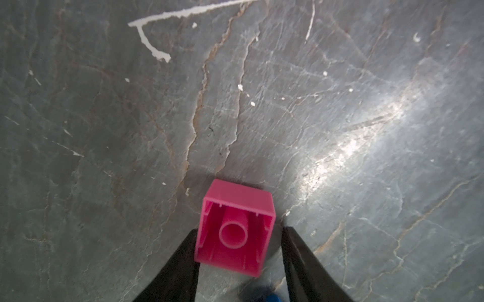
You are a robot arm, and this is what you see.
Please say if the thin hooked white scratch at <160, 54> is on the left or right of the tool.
left
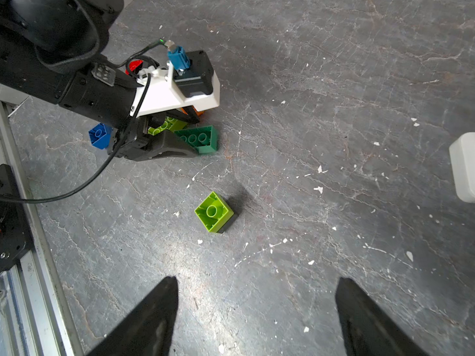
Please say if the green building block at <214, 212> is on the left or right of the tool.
left
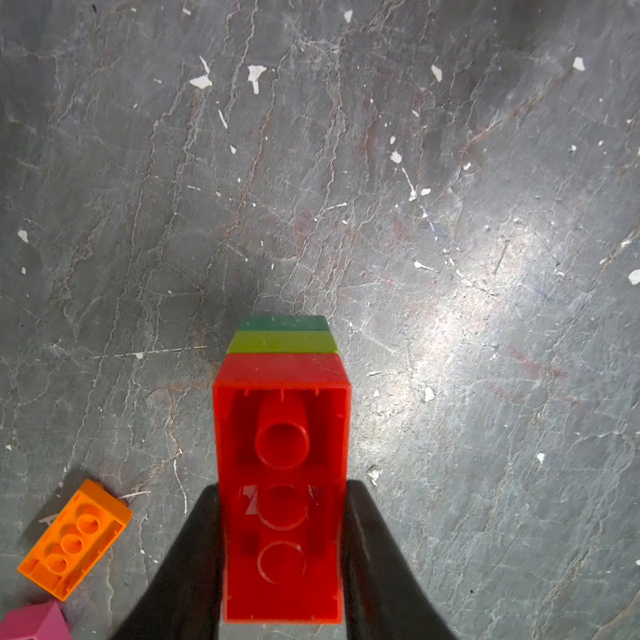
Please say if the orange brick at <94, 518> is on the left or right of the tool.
left
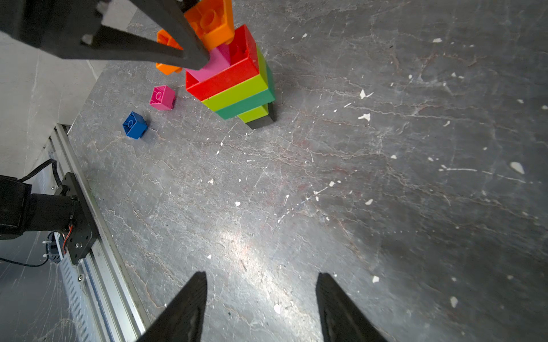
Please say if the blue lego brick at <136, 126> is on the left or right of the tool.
left
